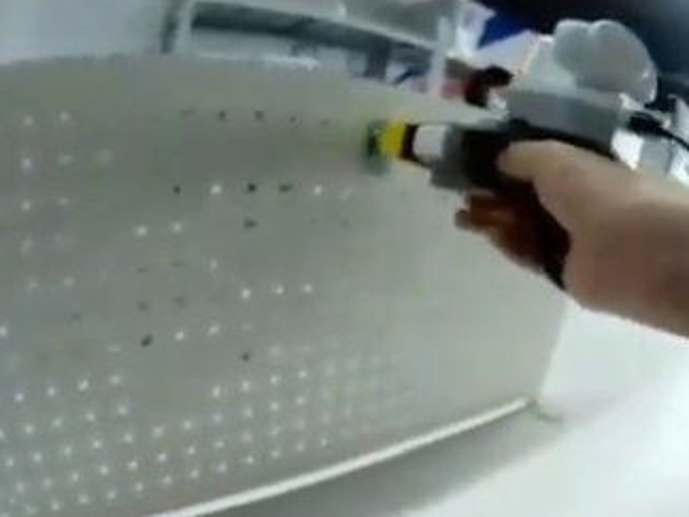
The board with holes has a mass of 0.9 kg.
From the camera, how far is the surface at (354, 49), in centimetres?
287.7 cm
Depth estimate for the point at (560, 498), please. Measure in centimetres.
39.5 cm
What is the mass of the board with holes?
The board with holes has a mass of 0.9 kg.
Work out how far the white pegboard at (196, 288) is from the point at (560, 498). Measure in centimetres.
41.8 cm
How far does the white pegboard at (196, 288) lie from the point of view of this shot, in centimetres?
30.8 cm
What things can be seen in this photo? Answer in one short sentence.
There is a pale board with holes, a hand, a dark handheld device with a yellow and green tip, and a white surface.
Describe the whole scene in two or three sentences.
A hand holds a dark tool-like device with a yellow and green tip up to a pale board full of small holes. The board stands over a white surface, and some blurry shelving or framework is visible behind it. The picture is blurry overall.
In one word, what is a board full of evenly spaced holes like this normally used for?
Hanging
